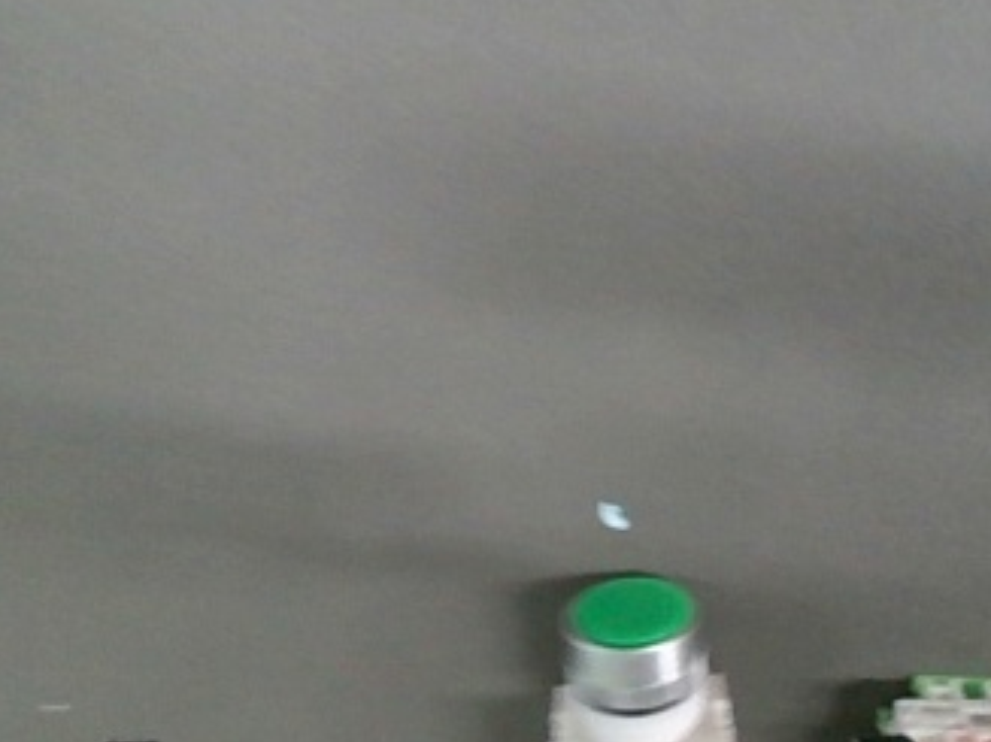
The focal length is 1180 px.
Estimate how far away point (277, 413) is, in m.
0.241
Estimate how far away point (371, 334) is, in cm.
23.4
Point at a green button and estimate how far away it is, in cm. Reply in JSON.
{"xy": [628, 610], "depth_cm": 23.9}
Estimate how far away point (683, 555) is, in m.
0.252
